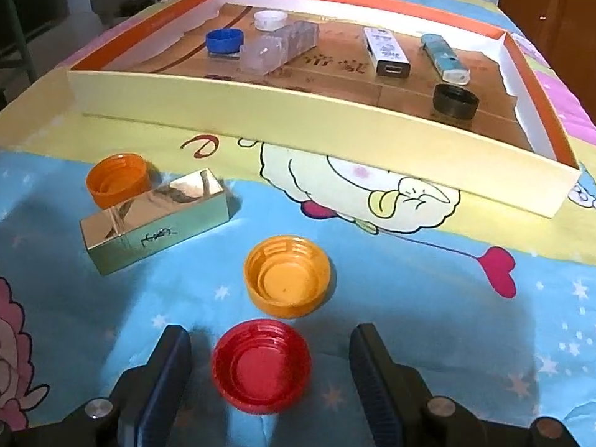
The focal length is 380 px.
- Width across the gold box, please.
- Something like 2.5 cm.
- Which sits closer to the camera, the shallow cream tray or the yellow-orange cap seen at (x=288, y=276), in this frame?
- The yellow-orange cap sits closer.
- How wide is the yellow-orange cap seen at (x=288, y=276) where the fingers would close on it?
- Approximately 3.2 cm.
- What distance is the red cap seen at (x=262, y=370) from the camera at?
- Roughly 11.7 cm.
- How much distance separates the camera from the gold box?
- It's about 14.4 cm away.
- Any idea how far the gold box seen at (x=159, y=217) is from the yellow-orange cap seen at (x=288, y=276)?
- About 5.5 cm, straight-line.
